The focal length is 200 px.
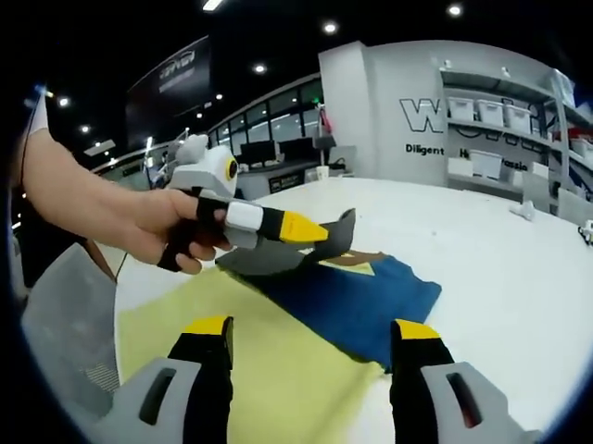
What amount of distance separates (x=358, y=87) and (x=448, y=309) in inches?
108.09

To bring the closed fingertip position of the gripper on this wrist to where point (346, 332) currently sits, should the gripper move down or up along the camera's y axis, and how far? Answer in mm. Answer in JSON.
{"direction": "down", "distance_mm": 54}

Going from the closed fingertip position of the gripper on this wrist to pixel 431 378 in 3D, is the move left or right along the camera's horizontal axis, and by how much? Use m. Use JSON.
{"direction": "right", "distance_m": 0.034}

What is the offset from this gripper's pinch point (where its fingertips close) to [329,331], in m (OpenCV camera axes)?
(0.013, 0.055, 0.069)

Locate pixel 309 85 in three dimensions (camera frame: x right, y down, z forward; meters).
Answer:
(0.054, -2.901, 3.096)

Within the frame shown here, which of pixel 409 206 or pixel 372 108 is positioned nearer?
pixel 409 206

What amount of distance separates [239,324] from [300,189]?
775 millimetres

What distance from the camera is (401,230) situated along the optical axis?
0.411m

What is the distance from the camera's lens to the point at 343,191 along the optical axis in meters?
0.789

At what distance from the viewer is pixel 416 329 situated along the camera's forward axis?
84mm

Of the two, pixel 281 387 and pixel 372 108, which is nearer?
pixel 281 387

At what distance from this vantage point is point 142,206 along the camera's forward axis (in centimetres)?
13.4

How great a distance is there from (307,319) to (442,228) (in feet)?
1.287

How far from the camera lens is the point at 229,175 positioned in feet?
0.672

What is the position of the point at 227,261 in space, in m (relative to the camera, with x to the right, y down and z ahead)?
(-0.152, 0.057, 0.351)

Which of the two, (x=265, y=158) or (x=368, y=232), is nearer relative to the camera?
(x=368, y=232)

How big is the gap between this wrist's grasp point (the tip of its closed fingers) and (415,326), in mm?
63

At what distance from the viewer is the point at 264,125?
427.2cm

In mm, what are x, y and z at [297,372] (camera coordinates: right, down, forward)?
(-9, 136, 155)

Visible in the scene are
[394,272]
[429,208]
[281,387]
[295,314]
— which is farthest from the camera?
[429,208]

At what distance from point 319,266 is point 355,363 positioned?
0.583 feet

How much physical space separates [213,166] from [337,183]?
858mm

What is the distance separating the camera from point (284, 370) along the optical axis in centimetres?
15.7

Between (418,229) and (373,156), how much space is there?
2232 mm

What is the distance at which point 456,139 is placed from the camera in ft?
5.474

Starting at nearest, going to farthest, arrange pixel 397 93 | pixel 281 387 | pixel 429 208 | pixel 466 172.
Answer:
pixel 281 387
pixel 429 208
pixel 466 172
pixel 397 93

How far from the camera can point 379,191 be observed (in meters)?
0.770
